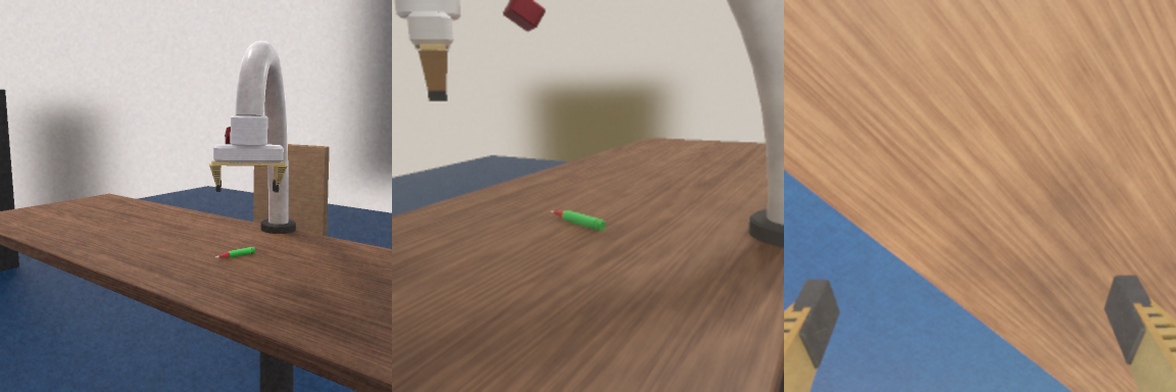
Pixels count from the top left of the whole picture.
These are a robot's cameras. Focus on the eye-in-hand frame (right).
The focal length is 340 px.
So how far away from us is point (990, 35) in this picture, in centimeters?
approximately 23 centimeters

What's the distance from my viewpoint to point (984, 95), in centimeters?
approximately 25 centimeters

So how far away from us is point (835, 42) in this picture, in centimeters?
approximately 23 centimeters

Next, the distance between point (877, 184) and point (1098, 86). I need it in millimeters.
approximately 194 millimeters

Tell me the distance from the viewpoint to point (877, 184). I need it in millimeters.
approximately 292 millimeters

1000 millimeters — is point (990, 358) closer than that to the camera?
no

